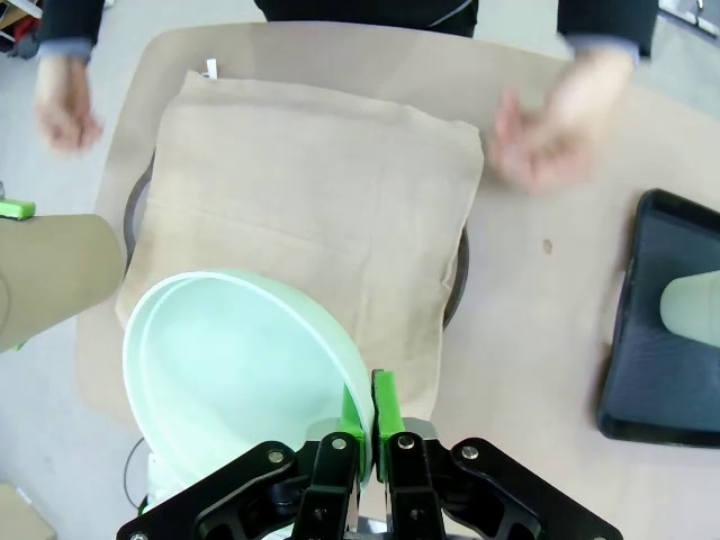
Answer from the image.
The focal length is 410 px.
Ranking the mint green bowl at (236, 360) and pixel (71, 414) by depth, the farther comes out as pixel (71, 414).
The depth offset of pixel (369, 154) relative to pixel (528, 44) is -82.0 cm.
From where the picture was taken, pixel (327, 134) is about 43.8 cm away.
